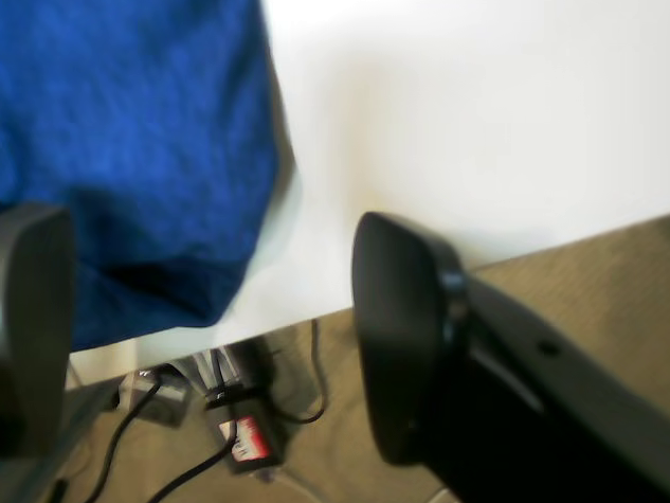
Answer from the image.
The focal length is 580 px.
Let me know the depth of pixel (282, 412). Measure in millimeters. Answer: Pixel (282, 412) sits 983 mm from the camera.
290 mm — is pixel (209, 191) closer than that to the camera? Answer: yes
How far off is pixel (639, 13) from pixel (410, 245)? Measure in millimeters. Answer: The distance of pixel (410, 245) from pixel (639, 13) is about 85 mm.
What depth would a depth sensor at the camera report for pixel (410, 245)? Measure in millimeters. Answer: The estimated depth of pixel (410, 245) from the camera is 96 mm.
